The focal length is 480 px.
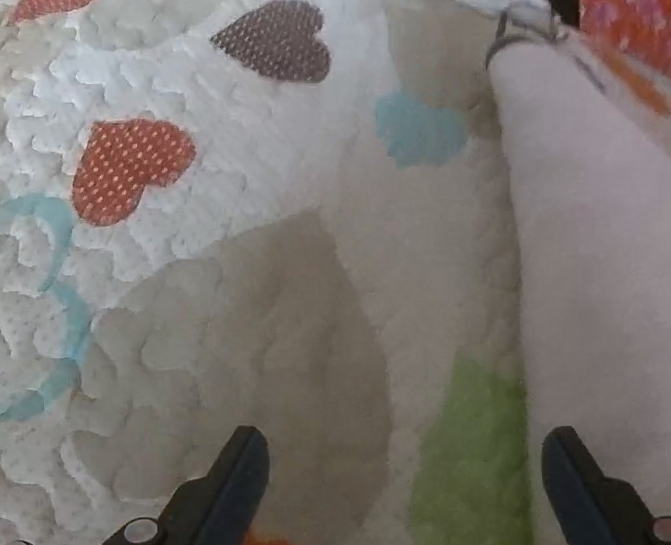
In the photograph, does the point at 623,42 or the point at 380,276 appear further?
the point at 623,42

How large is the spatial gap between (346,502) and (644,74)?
0.463 metres

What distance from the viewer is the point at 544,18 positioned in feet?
1.073

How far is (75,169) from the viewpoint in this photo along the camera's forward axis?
0.189 meters

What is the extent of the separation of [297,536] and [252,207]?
5.03 inches

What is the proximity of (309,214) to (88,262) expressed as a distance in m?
0.093

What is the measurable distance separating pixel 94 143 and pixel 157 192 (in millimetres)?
47

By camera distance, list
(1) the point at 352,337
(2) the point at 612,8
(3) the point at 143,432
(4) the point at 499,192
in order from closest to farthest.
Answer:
(3) the point at 143,432, (1) the point at 352,337, (4) the point at 499,192, (2) the point at 612,8

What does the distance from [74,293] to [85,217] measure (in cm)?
3.5

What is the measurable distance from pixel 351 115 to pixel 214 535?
206 mm

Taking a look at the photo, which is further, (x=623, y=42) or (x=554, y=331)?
(x=623, y=42)

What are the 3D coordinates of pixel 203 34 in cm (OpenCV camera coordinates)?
(-8.0, -13.7, 24.4)

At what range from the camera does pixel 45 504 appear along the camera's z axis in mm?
120

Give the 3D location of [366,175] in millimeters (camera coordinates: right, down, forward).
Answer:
(14, -45, 217)

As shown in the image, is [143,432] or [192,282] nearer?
[143,432]

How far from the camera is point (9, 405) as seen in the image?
0.439 feet

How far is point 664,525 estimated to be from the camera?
61 mm

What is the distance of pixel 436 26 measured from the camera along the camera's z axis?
11.45 inches

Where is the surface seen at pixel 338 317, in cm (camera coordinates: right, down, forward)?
(0.1, 1.7, 17.7)

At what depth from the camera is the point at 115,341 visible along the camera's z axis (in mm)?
156

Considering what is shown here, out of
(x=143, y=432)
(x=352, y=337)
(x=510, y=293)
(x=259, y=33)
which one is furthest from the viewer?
(x=259, y=33)

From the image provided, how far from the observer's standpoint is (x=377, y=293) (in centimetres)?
18.5

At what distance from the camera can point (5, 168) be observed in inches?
7.08
